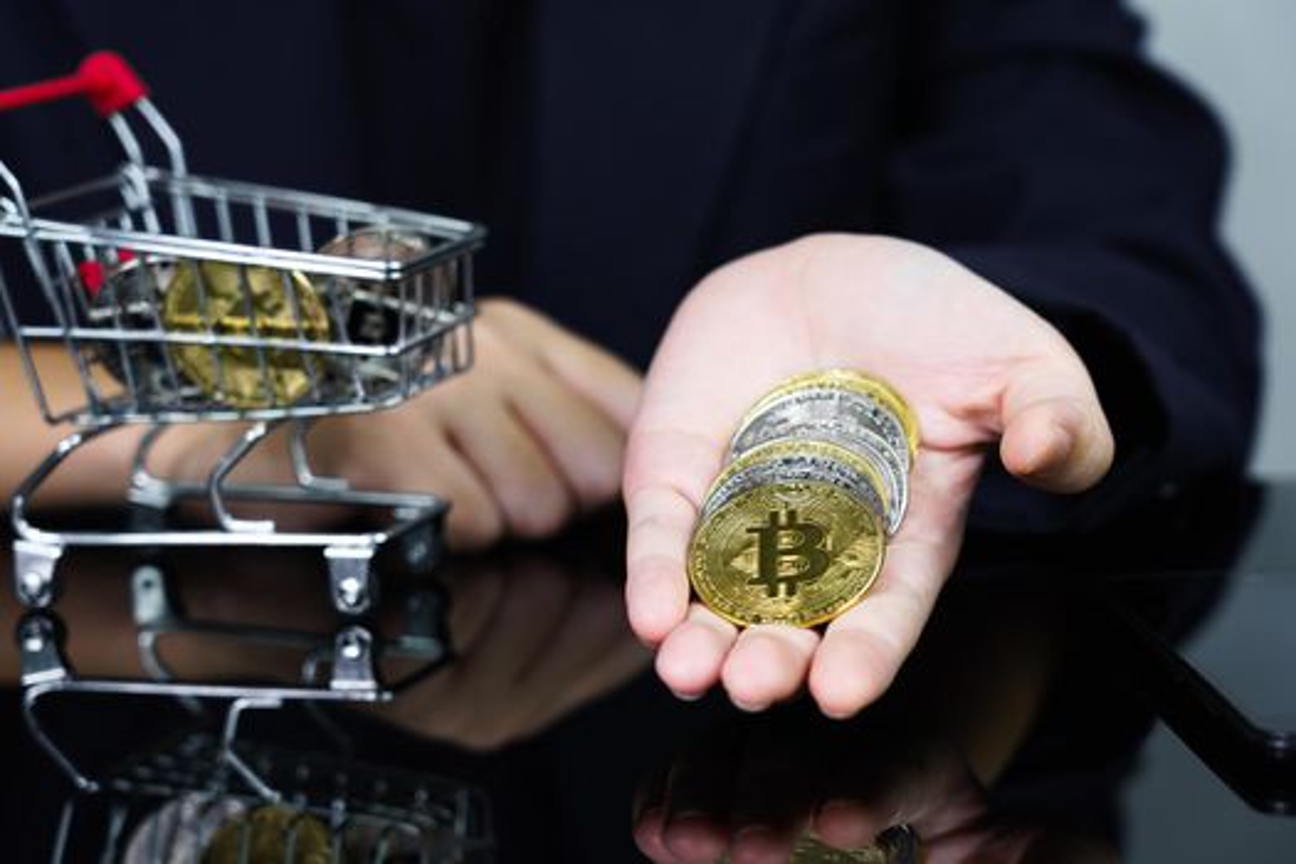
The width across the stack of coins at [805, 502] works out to 4 cm.
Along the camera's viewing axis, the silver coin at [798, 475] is 56 cm out.
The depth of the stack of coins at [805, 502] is 56 cm.
